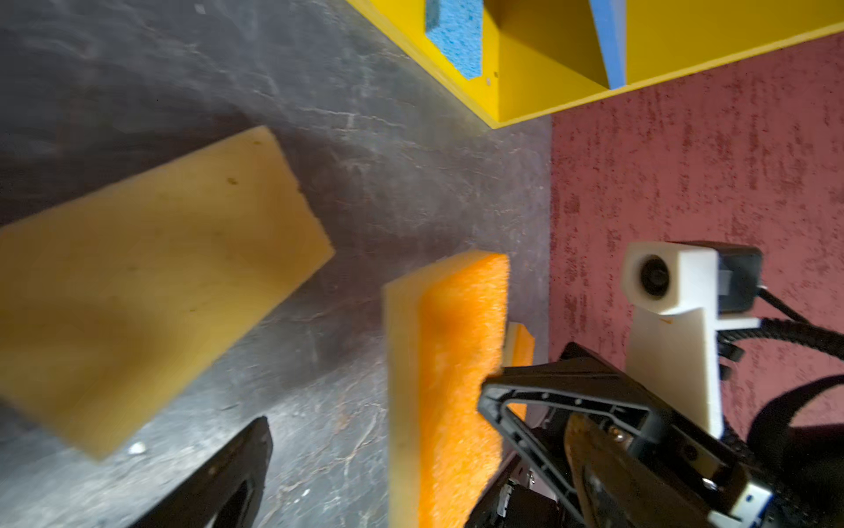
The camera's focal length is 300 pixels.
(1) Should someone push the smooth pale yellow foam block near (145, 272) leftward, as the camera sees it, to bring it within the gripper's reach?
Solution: No.
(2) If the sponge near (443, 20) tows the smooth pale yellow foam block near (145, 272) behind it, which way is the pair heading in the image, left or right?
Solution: Right.
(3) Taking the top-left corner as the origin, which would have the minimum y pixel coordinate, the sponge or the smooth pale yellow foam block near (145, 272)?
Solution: The sponge.
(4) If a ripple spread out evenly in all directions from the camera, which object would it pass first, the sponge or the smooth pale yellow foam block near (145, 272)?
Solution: The smooth pale yellow foam block.
